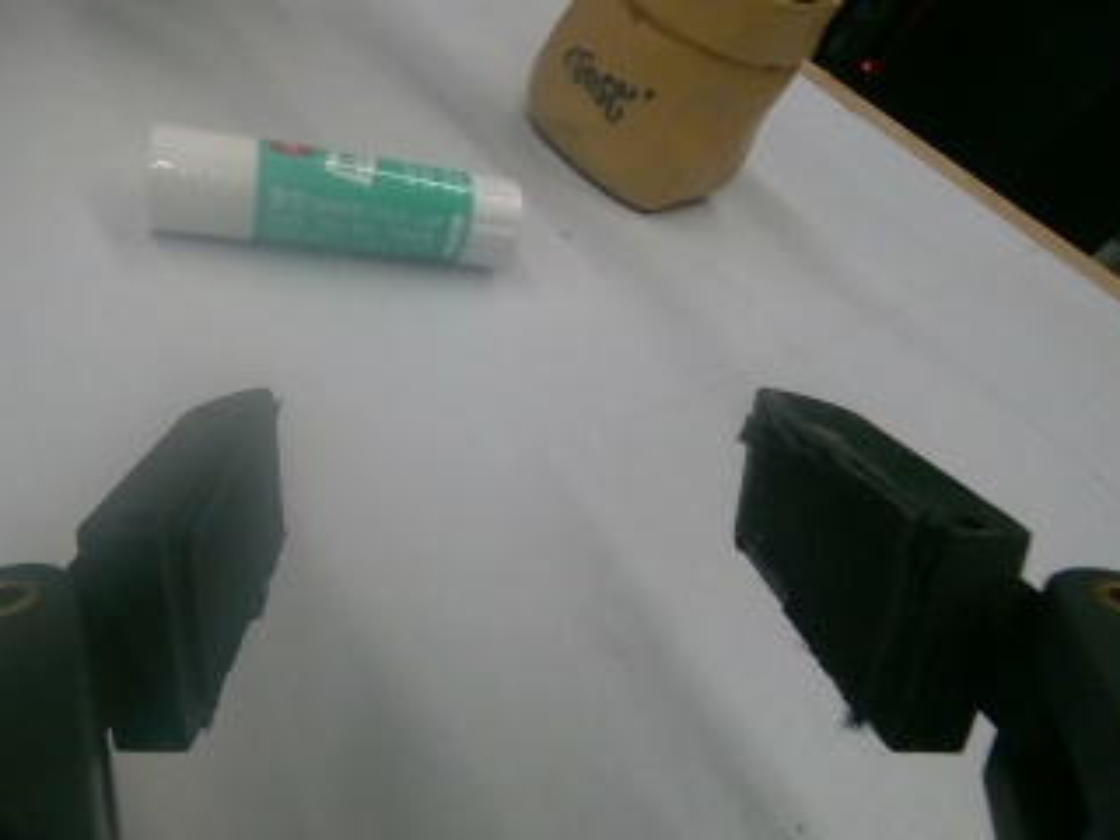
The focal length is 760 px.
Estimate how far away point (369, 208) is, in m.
0.195
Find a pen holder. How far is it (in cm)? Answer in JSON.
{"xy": [659, 78], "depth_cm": 24.0}
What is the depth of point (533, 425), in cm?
18.9
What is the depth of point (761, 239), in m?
0.286
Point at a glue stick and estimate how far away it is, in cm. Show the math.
Pixel: (236, 187)
Edge pixels: (149, 175), (517, 224)
Size in the image = √((517 − 149)² + (224 − 175)²) = 371 px
Real size ≈ 9.4 cm
Depth = focal length × real size ÷ size in the image = 760 × 9.4 ÷ 371 = 19.3 cm
